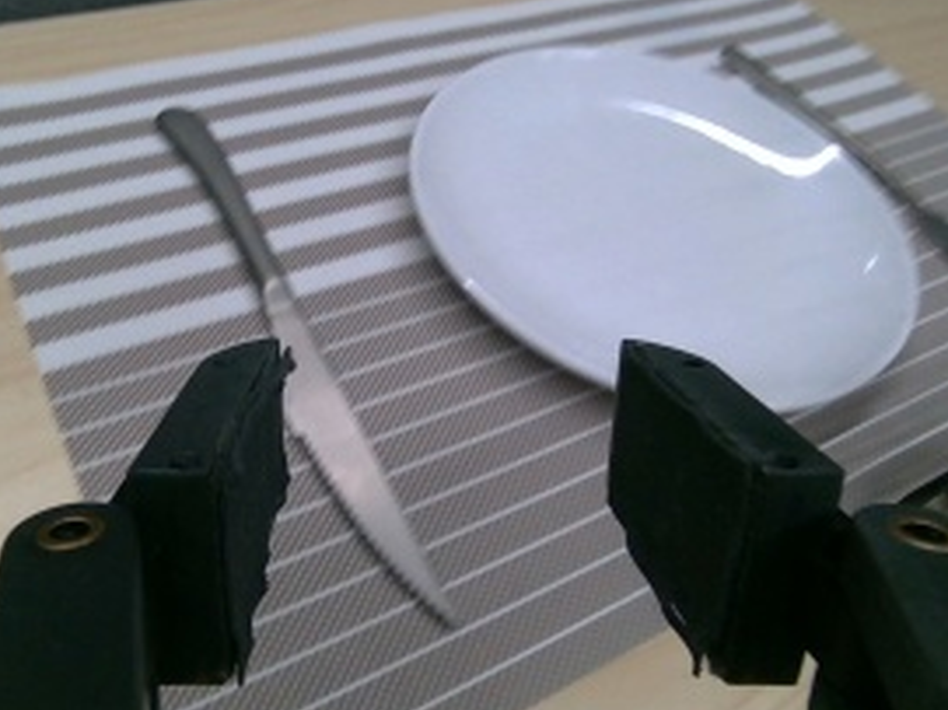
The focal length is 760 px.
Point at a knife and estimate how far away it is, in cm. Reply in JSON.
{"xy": [323, 417], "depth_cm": 24.2}
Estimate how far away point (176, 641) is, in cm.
7.6
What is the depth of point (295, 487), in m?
0.228
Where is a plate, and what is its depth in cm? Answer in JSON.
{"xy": [662, 215], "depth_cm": 31.3}
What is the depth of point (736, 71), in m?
0.393
